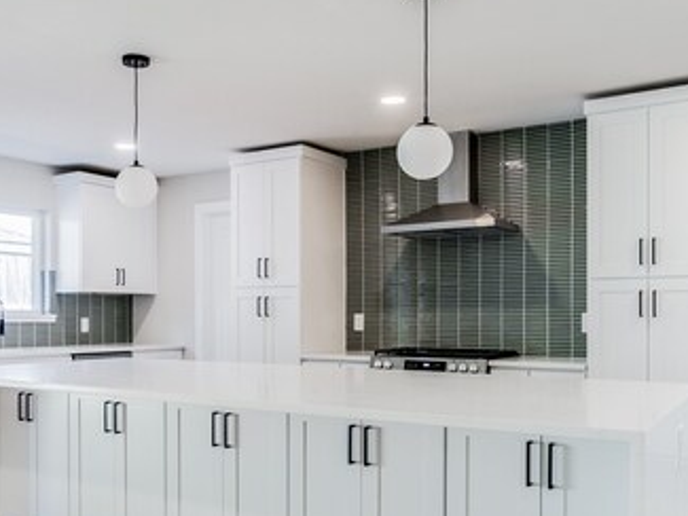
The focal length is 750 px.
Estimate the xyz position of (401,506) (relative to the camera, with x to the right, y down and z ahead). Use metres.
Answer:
(0.19, 0.82, 2.46)

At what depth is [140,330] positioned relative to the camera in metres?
6.63

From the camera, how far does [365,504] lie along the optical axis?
2.51 m

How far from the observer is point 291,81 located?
3938 millimetres

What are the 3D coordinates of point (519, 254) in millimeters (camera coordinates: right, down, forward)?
(1143, -9, 5132)

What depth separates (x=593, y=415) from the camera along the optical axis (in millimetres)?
1963

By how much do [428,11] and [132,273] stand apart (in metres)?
3.97

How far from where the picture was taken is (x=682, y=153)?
13.4 feet

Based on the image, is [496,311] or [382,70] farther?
[496,311]

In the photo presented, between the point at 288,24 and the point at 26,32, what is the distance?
1110mm

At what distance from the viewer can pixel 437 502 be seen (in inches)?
94.6

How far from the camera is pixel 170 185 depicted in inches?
258

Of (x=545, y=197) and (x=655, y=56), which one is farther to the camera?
(x=545, y=197)

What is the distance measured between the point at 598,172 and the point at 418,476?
8.08 ft

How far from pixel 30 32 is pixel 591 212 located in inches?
118

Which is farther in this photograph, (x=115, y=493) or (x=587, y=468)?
(x=115, y=493)

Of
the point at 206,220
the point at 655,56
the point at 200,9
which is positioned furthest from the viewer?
the point at 206,220

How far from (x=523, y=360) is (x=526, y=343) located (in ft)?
1.51

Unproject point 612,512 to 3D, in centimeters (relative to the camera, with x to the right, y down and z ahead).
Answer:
(75, 72, 215)

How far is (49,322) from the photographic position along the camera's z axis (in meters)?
5.77

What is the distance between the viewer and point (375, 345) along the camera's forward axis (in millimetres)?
5605

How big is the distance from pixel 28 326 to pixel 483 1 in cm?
422

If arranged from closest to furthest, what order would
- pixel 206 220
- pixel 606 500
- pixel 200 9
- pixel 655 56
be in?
pixel 606 500
pixel 200 9
pixel 655 56
pixel 206 220
